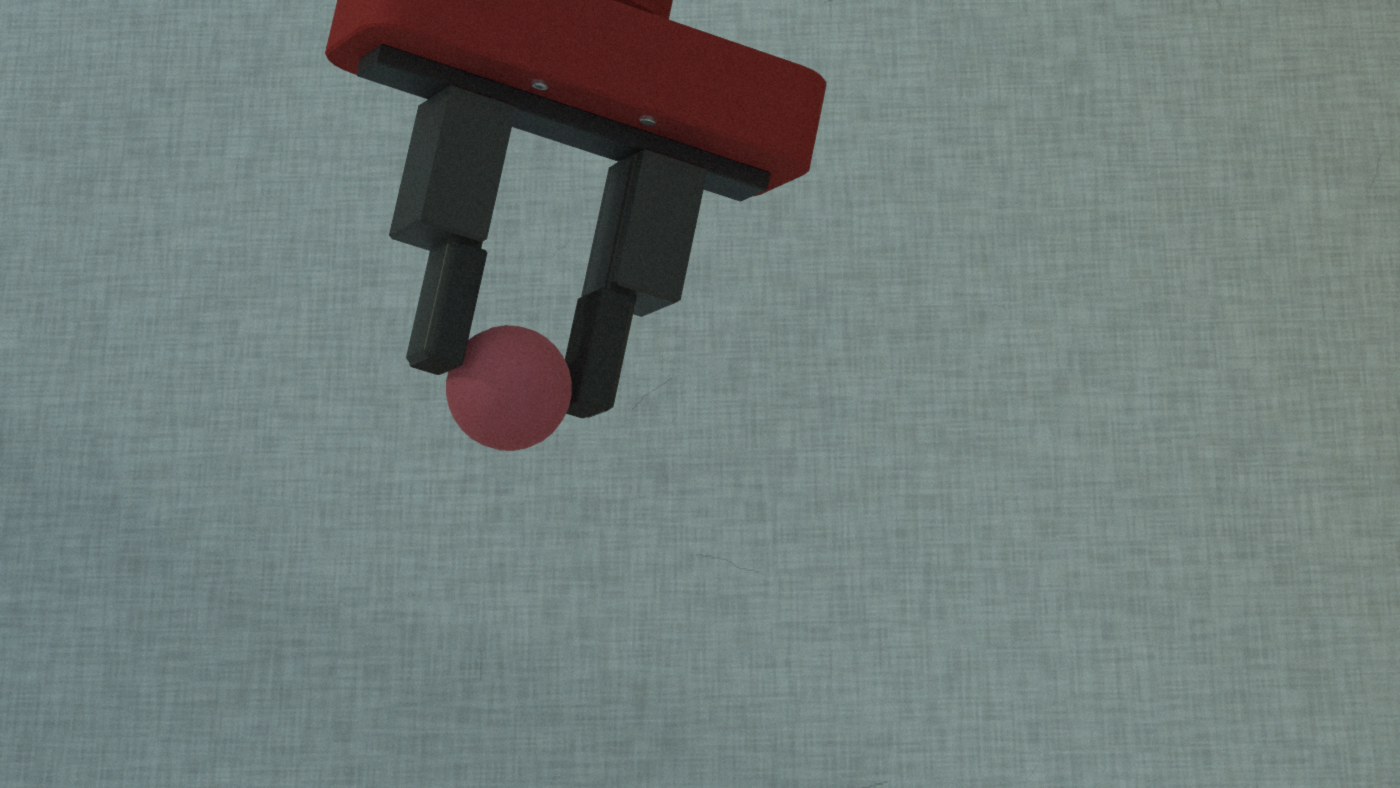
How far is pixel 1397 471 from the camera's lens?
130.4 centimetres

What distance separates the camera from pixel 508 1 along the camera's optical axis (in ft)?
3.61

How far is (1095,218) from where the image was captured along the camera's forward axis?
1362 mm

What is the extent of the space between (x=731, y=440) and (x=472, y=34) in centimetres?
26.2

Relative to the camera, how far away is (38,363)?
4.406 ft

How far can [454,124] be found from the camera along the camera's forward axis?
43.44 inches

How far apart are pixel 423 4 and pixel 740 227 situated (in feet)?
0.96

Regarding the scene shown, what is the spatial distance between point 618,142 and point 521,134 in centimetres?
26.4

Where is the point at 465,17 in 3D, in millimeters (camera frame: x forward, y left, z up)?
(1095, 66, 105)

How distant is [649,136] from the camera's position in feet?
3.72

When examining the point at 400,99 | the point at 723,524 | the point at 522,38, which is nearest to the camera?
the point at 522,38

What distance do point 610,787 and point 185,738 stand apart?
0.456 ft

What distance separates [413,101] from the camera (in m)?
1.40

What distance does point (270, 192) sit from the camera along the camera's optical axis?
1.38 meters

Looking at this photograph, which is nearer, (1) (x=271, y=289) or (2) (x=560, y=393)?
(2) (x=560, y=393)

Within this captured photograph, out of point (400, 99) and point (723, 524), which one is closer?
point (723, 524)

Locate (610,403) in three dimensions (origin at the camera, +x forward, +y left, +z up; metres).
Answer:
(1.116, 0.025, -0.003)

